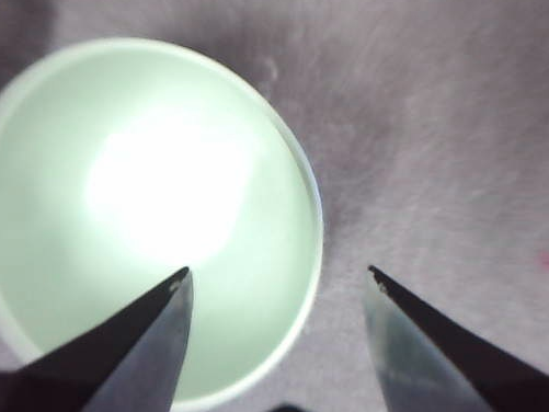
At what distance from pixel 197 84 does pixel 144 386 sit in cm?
12.7

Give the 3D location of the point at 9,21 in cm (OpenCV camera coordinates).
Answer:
(-13.5, -9.4, 25.0)

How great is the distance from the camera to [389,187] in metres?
0.24

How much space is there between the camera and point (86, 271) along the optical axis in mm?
227

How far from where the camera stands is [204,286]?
0.763 feet

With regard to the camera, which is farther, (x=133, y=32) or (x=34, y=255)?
(x=133, y=32)

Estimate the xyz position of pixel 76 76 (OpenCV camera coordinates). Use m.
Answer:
(-0.075, -0.049, 0.187)

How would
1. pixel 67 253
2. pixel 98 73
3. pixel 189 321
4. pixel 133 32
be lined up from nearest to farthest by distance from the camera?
pixel 189 321
pixel 98 73
pixel 67 253
pixel 133 32

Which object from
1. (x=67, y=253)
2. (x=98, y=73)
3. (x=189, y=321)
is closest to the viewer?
(x=189, y=321)

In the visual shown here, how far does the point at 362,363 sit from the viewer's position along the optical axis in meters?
0.24

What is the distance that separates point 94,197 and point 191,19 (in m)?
0.10

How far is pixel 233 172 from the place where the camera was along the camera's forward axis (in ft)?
0.76

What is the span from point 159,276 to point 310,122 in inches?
4.13

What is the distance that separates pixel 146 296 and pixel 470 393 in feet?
0.22

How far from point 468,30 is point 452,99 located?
0.108ft

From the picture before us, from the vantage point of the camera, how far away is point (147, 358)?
99 mm

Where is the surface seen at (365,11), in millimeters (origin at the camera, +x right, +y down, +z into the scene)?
(43, -93, 232)

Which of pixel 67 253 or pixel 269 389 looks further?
pixel 269 389

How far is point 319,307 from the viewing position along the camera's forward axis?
0.801 ft

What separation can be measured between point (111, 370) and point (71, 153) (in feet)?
0.50

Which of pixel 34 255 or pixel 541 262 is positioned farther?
pixel 541 262

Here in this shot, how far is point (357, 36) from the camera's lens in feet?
0.77

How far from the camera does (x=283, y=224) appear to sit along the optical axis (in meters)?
0.21
